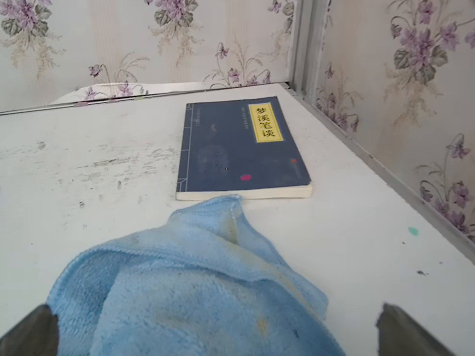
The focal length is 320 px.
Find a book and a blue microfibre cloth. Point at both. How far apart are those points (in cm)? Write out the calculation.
Book: at (241, 156), depth ≈ 34.5 cm
Blue microfibre cloth: at (196, 339), depth ≈ 15.0 cm
Difference in the image plane ≈ 8.1 cm
Depth difference = 34.5 − 15.0 = 19.5 cm
Total distance = √(difference in the image plane² + depth difference²) = √(8.1² + 19.5²) = 21.1 cm
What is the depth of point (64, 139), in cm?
39.3
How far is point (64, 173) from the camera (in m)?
0.338
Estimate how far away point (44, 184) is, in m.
0.324
